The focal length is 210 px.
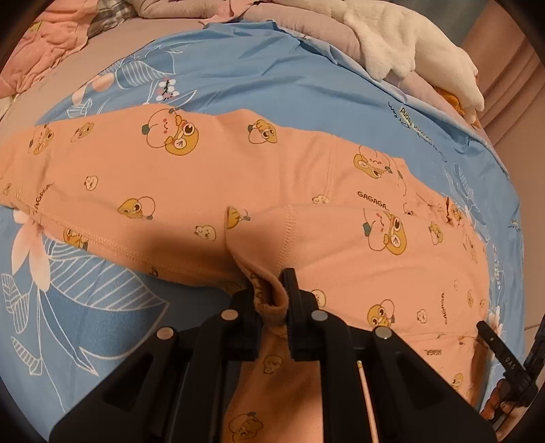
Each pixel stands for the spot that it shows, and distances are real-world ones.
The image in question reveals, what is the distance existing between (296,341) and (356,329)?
2.7 centimetres

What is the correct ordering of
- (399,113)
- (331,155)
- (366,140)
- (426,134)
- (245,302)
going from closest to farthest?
1. (245,302)
2. (331,155)
3. (366,140)
4. (399,113)
5. (426,134)

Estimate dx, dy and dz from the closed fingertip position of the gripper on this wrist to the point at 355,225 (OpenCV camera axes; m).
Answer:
(0.057, -0.034, 0.006)

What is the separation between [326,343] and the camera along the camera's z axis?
6.3cm

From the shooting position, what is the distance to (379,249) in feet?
0.454

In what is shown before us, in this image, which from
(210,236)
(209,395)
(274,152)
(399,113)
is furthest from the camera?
(399,113)

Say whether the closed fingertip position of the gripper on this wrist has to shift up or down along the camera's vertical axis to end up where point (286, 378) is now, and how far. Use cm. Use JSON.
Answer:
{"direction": "down", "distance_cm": 4.8}

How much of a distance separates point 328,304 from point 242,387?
0.068 metres

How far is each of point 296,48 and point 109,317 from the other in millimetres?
454

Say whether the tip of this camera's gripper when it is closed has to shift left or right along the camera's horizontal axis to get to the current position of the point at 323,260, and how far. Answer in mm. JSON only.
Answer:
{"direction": "right", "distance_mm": 31}

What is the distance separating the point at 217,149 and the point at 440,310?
0.240 metres

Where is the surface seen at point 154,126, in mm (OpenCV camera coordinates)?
(-93, -75, 132)

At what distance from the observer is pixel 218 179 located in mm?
131

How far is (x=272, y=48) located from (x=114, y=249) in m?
0.356

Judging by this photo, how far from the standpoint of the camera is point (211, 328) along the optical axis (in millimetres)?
69

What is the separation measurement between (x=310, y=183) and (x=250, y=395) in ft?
0.472

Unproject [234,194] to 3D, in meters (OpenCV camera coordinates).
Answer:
(-0.024, -0.018, 0.129)

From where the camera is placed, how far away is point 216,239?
0.114 m

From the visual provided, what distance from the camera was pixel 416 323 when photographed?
12.5 cm

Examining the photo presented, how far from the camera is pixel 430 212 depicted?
0.619 feet

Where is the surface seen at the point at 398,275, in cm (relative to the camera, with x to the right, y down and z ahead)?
(9.6, 4.0, 13.7)

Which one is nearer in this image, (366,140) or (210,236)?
(210,236)

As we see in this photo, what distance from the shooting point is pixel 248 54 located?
0.228 metres

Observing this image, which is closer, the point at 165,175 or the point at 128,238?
the point at 128,238

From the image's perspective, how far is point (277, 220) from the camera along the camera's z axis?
0.119m

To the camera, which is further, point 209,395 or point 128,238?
point 128,238

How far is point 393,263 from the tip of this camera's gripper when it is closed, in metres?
0.092
